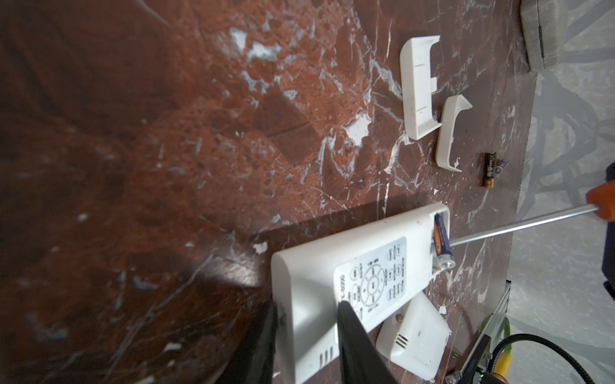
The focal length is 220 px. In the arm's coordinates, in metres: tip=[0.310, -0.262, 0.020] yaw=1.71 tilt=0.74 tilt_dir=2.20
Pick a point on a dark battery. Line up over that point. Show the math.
Dark battery: pixel (490, 156)
Going straight down, the gripper lands at: (304, 315)
Error right in the image ≈ 0.307 m
Error up in the image ≈ 0.066 m
Image right, in the arm's axes = (cos(yaw), sin(yaw)) = (cos(1.71), sin(1.71)) = (-0.139, 0.990)
Image up, in the arm's axes = (-sin(yaw), cos(yaw)) = (-0.990, -0.139)
Move = error right × image right + error up × image up = 0.307 × (-0.139, 0.990) + 0.066 × (-0.990, -0.139) = (-0.108, 0.295) m
New position = tip + move = (0.310, -0.262) + (-0.108, 0.295) = (0.202, 0.033) m
Distance to move = √((-0.108)² + 0.295²) = 0.314 m
Lined up before moving (within 0.02 m)? 0.314 ≥ 0.02, so no
